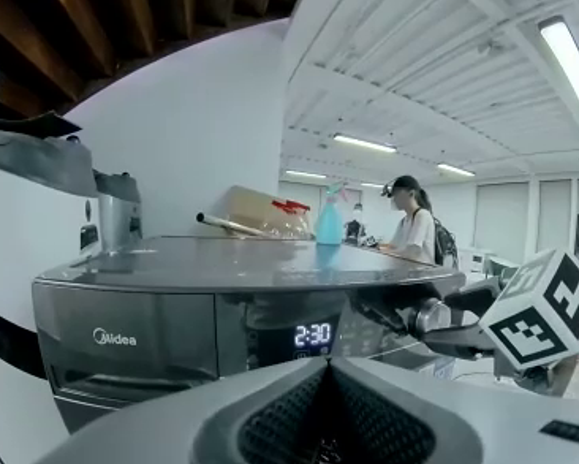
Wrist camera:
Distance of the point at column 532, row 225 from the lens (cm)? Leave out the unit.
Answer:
335.6
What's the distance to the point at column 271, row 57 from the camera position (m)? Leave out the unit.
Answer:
1.667
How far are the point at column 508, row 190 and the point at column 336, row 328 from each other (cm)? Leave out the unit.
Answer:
591.2
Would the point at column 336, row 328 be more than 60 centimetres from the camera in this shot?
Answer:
no
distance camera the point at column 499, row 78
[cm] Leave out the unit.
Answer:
167.9
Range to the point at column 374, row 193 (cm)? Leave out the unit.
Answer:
620.5
